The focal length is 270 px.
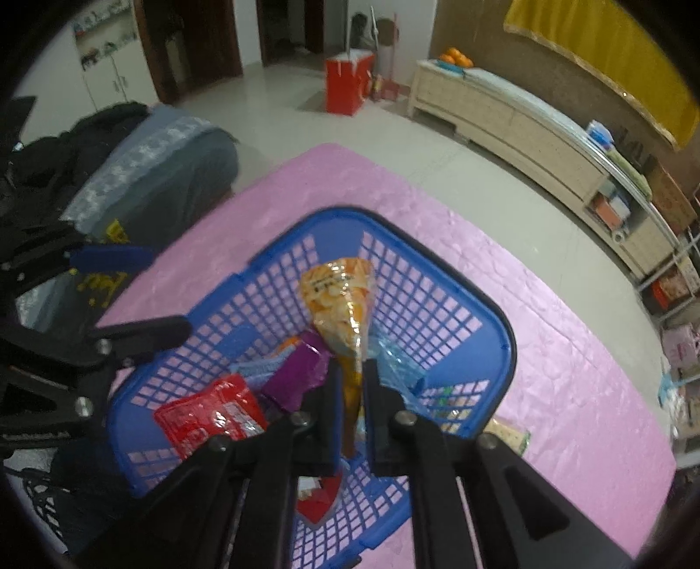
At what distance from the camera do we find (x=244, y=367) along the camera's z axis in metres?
0.220

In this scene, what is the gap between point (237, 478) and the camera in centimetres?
6.2

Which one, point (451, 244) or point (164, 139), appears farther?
point (164, 139)

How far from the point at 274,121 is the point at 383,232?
157.4cm

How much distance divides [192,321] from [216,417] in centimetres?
8.7

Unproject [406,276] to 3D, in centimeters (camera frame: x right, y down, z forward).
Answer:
(4.3, -1.6, 20.6)

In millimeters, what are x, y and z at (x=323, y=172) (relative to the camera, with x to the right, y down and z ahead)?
(-46, -206, 411)

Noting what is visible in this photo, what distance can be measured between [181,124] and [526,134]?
4.816 ft

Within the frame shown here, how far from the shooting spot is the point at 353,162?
426 mm

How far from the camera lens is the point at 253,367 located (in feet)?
0.729

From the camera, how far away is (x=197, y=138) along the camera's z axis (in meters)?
0.508

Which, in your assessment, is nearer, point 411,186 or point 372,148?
point 411,186

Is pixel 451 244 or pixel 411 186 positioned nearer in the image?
pixel 451 244

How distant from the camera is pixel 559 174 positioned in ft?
3.149

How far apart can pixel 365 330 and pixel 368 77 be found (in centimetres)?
174.3

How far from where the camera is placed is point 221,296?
0.563 ft

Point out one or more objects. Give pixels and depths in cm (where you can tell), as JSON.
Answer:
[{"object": "purple packet", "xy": [297, 372], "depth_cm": 21.8}, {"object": "orange snack bag", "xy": [341, 302], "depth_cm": 11.9}, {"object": "red packet", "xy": [210, 416], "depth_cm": 18.4}, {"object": "flat cracker pack", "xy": [507, 435]}, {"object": "blue plastic basket", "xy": [503, 332], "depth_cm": 16.2}]

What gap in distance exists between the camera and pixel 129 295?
0.987 feet
